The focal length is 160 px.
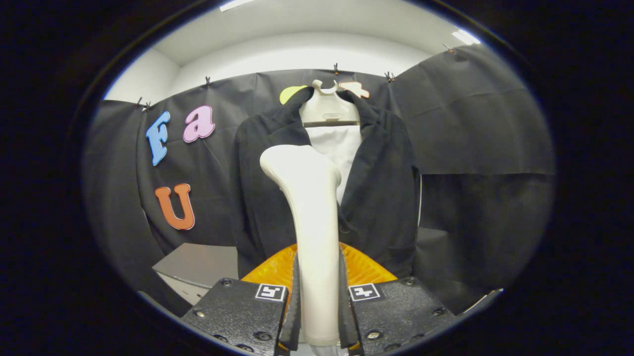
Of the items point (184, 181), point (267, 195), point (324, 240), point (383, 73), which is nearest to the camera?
point (324, 240)

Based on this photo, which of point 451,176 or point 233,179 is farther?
point 451,176

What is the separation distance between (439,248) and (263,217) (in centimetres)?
101.1

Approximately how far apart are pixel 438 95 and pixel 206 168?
121.1cm

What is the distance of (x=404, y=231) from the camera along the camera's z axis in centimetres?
30.5

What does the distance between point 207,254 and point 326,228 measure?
600mm

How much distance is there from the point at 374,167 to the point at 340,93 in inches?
9.61

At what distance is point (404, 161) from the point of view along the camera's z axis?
318mm

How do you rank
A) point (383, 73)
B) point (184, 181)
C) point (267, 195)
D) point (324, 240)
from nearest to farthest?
1. point (324, 240)
2. point (267, 195)
3. point (184, 181)
4. point (383, 73)

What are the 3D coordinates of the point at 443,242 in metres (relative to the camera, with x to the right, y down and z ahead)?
(0.723, 0.425, 0.663)

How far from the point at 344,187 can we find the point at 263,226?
17.4 centimetres

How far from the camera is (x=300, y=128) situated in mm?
281

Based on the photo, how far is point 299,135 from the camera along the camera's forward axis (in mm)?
280

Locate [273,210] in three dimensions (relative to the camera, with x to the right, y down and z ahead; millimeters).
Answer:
(-85, 62, 270)

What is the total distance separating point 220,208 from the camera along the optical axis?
2.140ft

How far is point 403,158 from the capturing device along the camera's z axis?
31.8 cm

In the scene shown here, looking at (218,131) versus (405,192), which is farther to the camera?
(218,131)

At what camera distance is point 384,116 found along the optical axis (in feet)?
1.087

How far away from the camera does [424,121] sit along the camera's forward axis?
0.659 meters

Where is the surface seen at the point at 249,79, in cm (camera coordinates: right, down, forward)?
(-40.0, -63.7, 64.0)

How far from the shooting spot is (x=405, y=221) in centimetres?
30.8

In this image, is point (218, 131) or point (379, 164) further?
point (218, 131)

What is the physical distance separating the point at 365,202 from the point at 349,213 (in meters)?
0.042
